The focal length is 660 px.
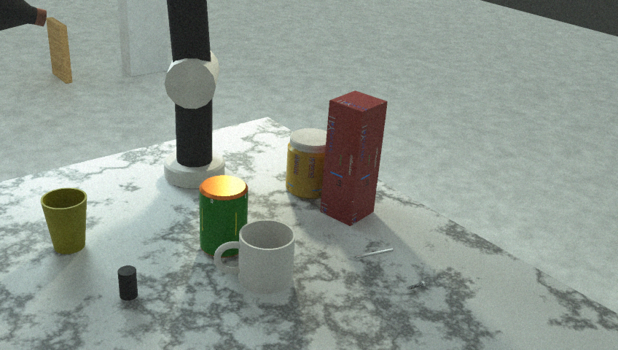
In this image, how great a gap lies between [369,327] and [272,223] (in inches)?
8.36

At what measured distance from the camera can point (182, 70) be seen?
1.11 metres

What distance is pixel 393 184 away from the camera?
8.889ft

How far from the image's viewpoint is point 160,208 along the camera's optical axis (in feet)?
3.74

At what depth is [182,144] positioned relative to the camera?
1.19m

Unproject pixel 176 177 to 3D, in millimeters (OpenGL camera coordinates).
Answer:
(-241, -5, -1198)

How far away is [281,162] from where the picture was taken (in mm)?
1330

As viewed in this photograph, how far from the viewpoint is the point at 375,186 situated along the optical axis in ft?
3.77

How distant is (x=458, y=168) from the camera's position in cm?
288.3

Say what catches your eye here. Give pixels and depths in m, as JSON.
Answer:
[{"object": "cylinder", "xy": [127, 283], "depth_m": 0.901}, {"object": "can", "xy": [221, 213], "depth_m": 0.979}, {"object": "jar", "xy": [306, 162], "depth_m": 1.163}, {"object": "cup", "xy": [65, 219], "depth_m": 0.968}]

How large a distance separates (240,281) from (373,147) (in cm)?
31.8

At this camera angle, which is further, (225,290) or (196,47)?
(196,47)

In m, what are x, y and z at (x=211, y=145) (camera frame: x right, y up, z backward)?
(-0.181, 0.055, -1.222)

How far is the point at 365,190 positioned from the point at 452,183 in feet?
5.60

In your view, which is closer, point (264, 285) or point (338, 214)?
point (264, 285)

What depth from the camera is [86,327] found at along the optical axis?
86.2cm

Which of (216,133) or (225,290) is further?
(216,133)

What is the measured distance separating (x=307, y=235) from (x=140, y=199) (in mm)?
308
